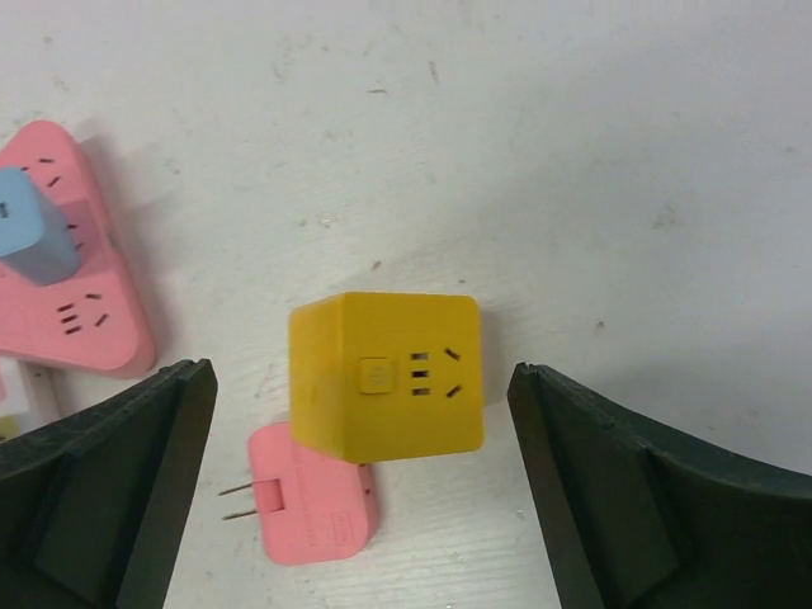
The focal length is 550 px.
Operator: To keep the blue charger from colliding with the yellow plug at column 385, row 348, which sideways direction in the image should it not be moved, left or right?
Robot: Right
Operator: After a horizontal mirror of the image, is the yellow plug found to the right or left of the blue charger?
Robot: Left
